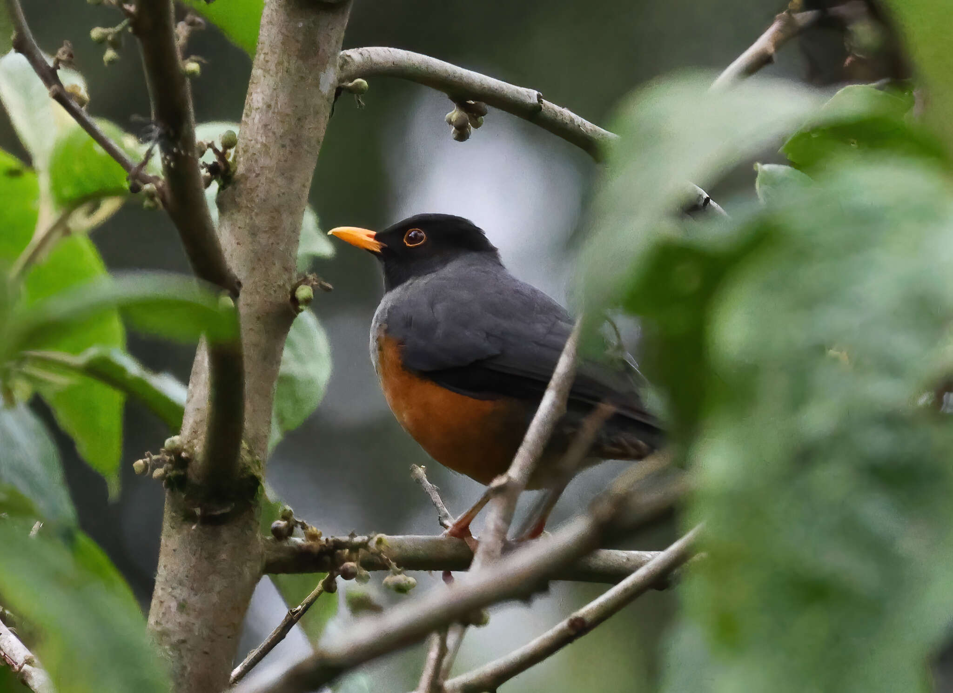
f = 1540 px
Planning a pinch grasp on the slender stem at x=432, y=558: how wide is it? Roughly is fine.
14 mm
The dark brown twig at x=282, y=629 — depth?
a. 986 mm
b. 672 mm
b
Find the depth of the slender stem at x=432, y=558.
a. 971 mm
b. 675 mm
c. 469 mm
b
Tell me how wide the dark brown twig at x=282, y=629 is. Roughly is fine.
6 mm
